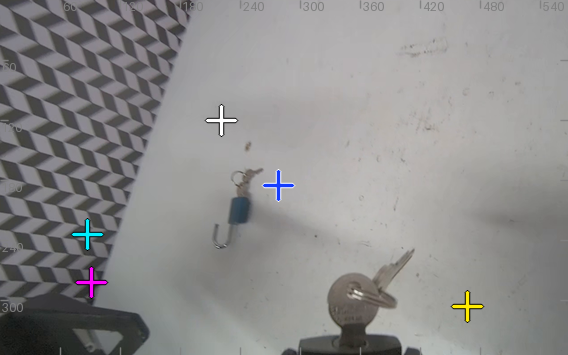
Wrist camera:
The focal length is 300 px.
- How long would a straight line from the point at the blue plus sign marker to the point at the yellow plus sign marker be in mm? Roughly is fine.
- About 187 mm
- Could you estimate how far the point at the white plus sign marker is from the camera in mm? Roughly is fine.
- About 414 mm
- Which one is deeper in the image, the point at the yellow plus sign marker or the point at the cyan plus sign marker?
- The point at the cyan plus sign marker
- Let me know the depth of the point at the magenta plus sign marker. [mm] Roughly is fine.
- About 647 mm
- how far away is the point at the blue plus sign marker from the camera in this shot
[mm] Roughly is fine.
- About 287 mm
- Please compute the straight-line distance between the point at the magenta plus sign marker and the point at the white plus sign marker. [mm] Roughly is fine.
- About 451 mm
